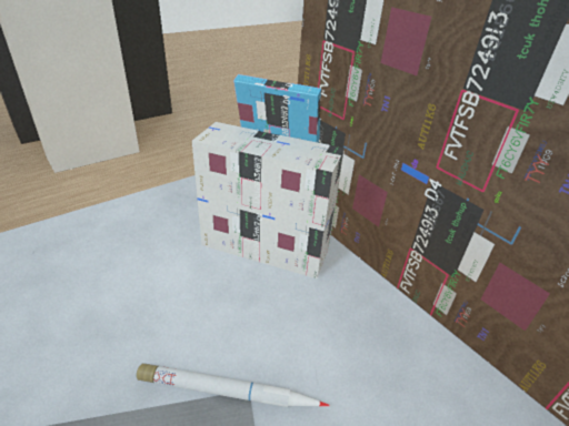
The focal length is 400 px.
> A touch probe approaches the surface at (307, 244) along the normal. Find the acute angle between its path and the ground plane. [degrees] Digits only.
0
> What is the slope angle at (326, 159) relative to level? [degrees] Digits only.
0
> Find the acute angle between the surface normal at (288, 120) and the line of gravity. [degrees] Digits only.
74
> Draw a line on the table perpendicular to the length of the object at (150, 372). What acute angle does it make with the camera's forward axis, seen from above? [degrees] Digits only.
9
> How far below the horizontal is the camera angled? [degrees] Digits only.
37
